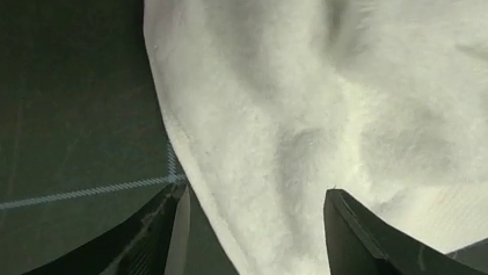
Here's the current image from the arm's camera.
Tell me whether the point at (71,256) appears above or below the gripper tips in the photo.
The point at (71,256) appears below the gripper tips in the photo.

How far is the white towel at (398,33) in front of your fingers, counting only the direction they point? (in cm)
7.0 cm forward.

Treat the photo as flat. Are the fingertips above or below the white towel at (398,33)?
The fingertips appear below the white towel at (398,33) in the photo.

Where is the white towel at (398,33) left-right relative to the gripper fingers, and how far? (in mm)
Roughly 57 mm to the right.

